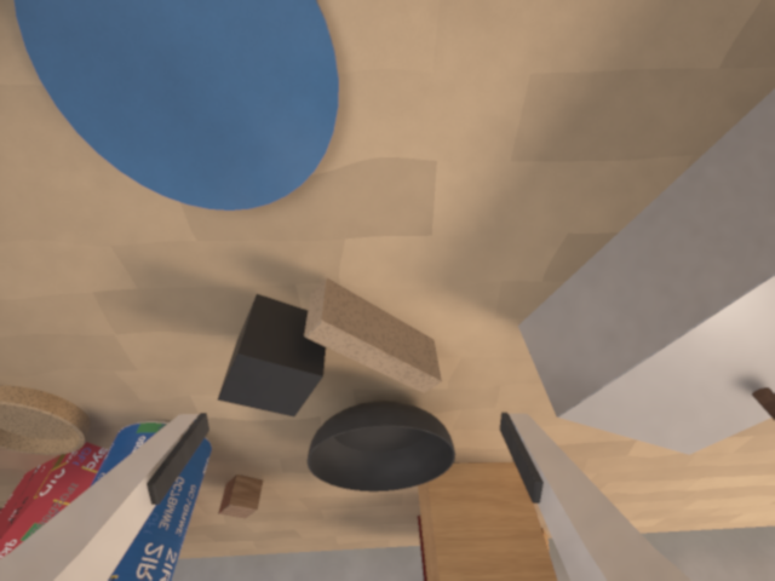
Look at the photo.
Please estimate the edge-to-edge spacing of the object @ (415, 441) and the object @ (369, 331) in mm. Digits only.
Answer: 32
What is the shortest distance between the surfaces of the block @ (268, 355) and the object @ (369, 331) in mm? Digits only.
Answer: 9
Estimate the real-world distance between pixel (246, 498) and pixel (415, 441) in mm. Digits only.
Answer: 163
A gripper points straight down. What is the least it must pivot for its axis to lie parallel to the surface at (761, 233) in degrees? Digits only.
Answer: 0
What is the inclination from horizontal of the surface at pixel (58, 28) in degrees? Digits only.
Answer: 0
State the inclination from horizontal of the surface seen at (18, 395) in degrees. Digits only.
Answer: 78
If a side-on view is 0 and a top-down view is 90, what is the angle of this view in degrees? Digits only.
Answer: 48
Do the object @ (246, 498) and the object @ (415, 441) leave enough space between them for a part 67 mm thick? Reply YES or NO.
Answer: YES
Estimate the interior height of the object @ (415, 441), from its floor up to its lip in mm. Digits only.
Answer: 25
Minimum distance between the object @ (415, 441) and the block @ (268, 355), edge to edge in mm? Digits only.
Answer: 39
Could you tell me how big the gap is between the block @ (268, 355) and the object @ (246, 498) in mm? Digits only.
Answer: 182
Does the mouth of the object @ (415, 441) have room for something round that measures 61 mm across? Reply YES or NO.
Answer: YES
